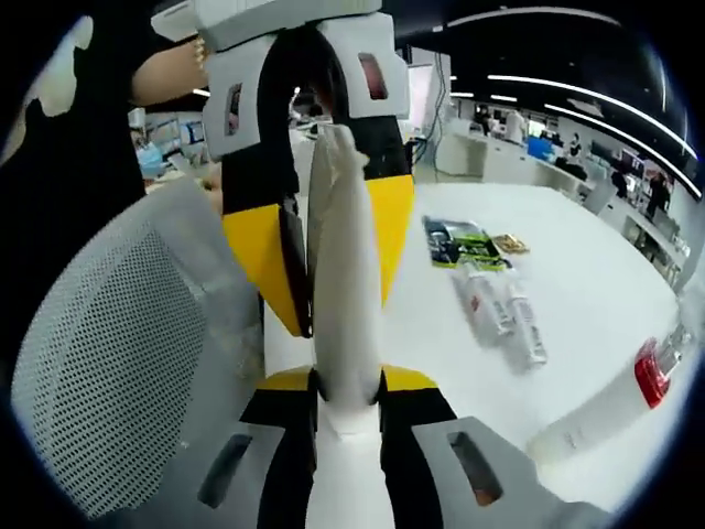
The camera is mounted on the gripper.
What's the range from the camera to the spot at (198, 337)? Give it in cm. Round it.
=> 19
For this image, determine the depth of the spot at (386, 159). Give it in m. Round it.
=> 0.07
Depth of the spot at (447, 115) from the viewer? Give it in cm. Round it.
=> 289
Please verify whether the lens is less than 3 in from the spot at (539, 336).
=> no
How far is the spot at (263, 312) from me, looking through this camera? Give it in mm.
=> 258
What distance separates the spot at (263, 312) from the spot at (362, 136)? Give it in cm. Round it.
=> 24
